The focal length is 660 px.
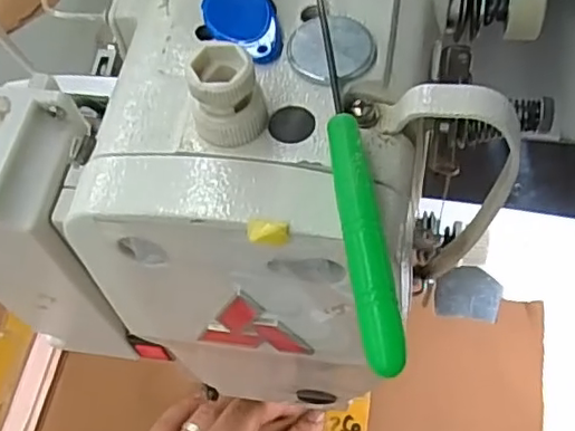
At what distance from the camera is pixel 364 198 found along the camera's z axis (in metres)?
0.16

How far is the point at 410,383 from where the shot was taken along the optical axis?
0.40 metres

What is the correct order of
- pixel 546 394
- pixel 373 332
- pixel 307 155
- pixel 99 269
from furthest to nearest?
pixel 546 394 → pixel 99 269 → pixel 307 155 → pixel 373 332

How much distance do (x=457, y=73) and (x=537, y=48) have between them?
33.6 cm

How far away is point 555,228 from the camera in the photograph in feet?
1.46

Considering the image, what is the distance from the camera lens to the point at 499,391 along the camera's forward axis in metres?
0.39

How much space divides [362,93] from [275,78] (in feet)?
0.08

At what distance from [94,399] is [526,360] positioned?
0.27m

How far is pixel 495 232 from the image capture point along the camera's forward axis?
1.467 feet

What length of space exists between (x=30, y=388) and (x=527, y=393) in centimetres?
30.0

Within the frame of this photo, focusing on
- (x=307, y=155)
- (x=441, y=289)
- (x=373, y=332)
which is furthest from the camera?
(x=441, y=289)

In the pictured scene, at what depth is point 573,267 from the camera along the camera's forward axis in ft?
1.40

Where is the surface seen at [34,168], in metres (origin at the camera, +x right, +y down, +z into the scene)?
(-0.075, -0.014, 0.198)

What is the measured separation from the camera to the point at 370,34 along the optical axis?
0.19 metres

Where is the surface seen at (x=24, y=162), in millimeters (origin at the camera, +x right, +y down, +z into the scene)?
(-77, -16, 197)

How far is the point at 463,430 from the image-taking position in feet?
1.26

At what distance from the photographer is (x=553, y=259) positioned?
0.43 meters

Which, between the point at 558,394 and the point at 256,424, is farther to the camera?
the point at 558,394

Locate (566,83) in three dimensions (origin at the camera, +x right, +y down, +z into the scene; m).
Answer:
(0.216, -0.102, 0.510)

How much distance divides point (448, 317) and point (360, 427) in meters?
0.09

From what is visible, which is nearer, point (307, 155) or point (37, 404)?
point (307, 155)

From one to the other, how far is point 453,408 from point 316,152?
0.27m
